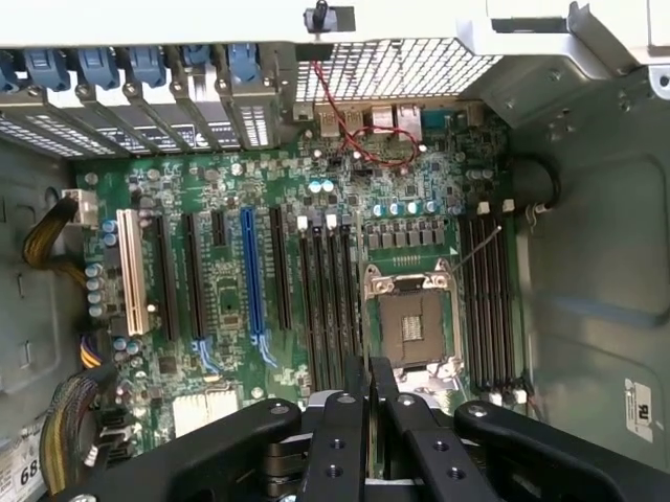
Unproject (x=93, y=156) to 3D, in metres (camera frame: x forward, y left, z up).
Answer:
(0.281, 0.166, 0.069)

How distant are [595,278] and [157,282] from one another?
29.1cm

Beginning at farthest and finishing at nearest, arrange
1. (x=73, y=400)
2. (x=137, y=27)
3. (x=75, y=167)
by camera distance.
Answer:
(x=75, y=167), (x=73, y=400), (x=137, y=27)

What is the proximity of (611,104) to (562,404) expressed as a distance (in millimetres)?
201

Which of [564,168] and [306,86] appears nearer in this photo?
[306,86]

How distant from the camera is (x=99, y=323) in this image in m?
0.292

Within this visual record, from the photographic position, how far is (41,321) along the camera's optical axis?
24.9 cm

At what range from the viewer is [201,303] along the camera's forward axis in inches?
11.64

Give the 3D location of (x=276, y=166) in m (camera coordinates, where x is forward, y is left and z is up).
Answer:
(0.307, 0.043, 0.066)

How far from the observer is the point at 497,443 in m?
0.094

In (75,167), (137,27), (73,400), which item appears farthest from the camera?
(75,167)

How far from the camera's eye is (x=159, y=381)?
300mm

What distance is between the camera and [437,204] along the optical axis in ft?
1.032

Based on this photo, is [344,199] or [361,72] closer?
[361,72]

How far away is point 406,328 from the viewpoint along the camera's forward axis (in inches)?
12.58

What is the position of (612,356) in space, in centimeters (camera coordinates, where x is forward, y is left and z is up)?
(24.1, -16.5, -5.9)

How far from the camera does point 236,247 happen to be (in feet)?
1.001

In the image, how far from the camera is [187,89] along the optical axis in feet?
0.633

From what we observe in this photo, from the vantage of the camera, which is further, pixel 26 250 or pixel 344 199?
pixel 344 199

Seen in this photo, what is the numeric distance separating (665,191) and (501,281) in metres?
0.145

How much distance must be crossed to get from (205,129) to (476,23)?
154 millimetres

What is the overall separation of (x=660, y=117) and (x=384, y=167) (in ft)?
0.555

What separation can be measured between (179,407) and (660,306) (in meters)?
0.303
